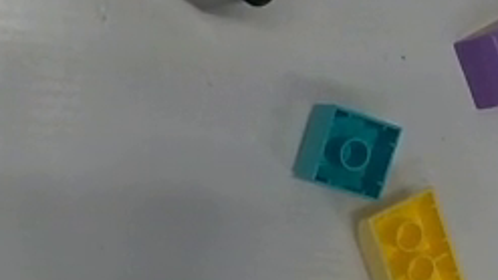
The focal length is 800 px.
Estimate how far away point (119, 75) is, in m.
0.304
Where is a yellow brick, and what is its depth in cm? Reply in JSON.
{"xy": [404, 242], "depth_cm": 32.8}
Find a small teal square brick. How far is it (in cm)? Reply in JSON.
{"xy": [345, 152], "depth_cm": 31.8}
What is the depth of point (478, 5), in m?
0.340
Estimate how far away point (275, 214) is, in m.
0.331
